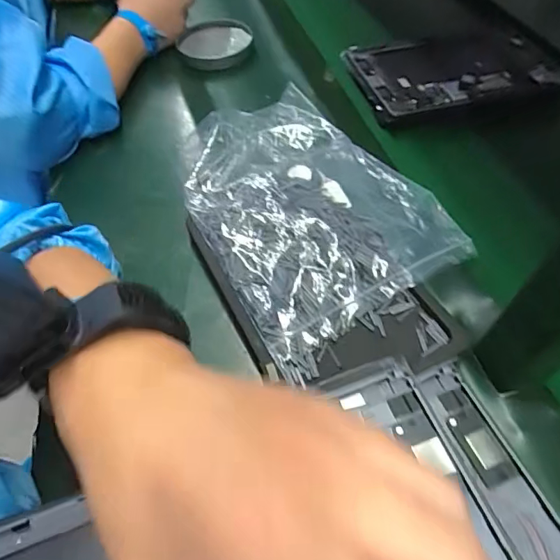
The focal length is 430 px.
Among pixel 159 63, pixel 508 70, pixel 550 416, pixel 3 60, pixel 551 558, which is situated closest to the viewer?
pixel 551 558

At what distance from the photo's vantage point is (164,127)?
1.764 feet

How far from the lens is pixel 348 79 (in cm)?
57.7

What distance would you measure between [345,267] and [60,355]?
0.259 metres

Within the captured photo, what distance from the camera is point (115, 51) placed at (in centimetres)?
64.5

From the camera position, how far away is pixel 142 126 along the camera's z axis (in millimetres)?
541

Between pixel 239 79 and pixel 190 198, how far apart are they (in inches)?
10.65

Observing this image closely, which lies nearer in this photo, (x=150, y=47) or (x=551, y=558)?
(x=551, y=558)

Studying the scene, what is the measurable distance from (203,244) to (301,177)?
130 millimetres

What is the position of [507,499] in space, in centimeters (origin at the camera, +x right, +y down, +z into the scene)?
(10.9, 10.5, 20.6)

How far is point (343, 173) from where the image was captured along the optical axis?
0.467 metres

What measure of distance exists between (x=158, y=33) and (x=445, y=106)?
401mm

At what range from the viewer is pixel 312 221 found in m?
0.395

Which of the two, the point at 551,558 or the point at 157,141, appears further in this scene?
the point at 157,141

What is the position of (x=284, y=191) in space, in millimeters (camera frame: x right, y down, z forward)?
(5, -89, 434)

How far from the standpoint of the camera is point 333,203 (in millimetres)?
428

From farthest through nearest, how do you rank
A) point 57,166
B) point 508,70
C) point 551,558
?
point 508,70 > point 57,166 > point 551,558

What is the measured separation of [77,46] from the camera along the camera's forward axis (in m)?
0.522

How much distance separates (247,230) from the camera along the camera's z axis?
0.400 meters

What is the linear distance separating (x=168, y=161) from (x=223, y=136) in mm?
75

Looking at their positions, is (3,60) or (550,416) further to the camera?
(3,60)

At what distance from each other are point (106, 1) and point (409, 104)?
0.539 meters

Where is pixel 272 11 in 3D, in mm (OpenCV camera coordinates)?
(-13, -467, 746)
